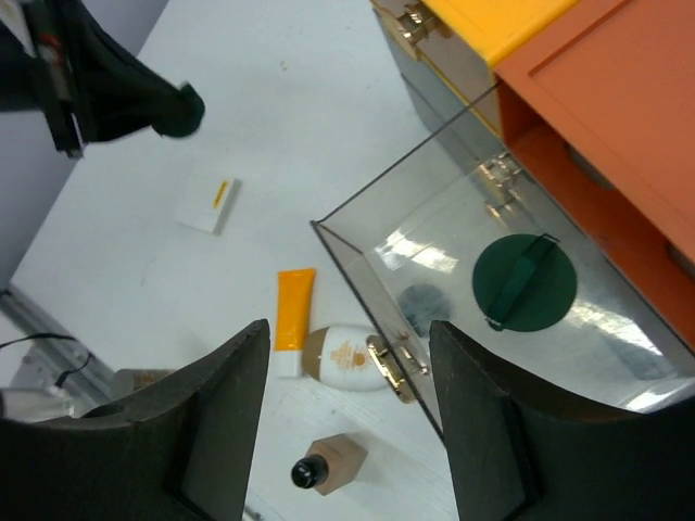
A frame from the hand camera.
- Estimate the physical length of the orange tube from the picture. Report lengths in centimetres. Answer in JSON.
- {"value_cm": 11.3}
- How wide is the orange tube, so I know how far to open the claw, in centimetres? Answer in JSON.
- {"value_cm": 3.3}
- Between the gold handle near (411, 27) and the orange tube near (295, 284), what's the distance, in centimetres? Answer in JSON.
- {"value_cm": 28.5}
